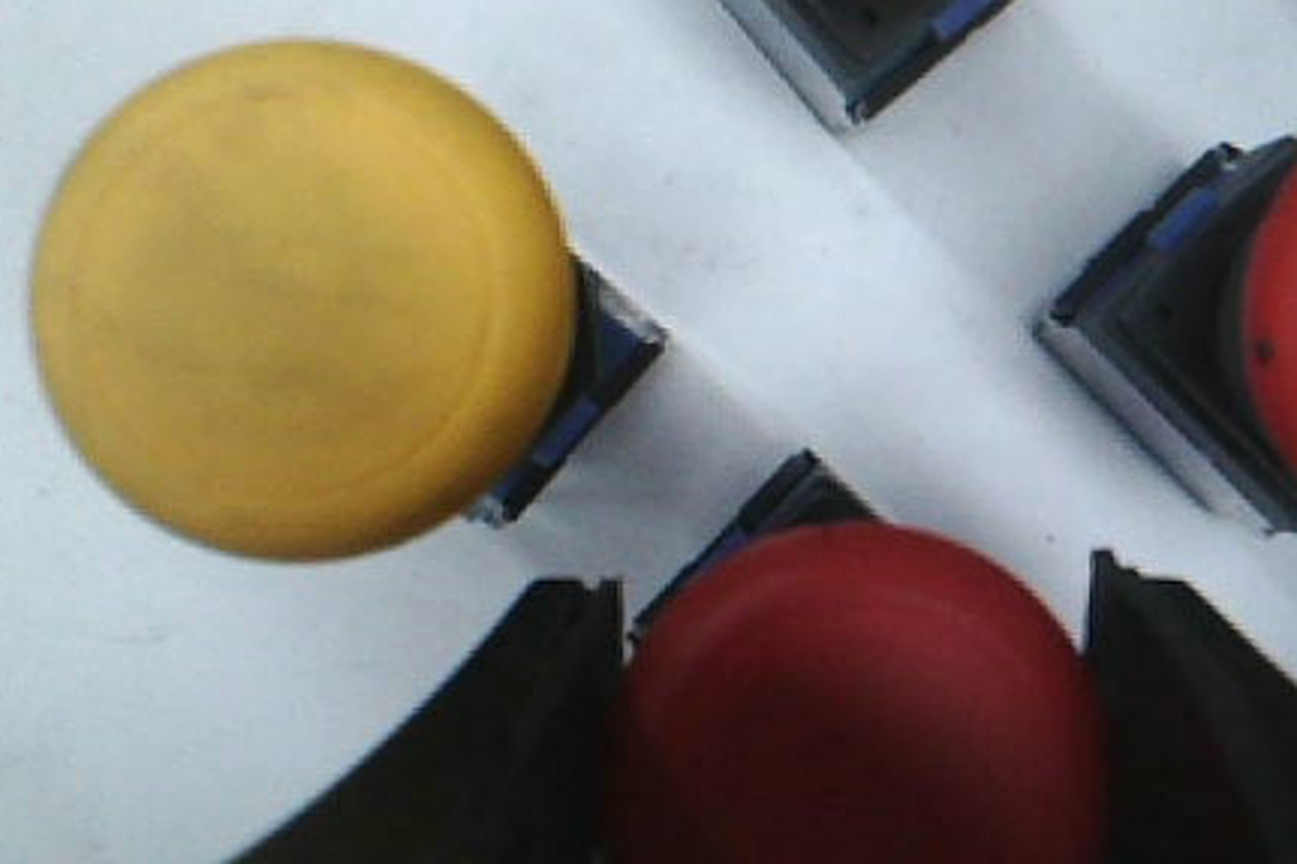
1. 7 cm wide hole, the yellow cap near (308, 293) pass or not
yes
2. How far off is the red mushroom-shaped push button near (856, 796) from the yellow cap near (308, 293)?
5.3 cm
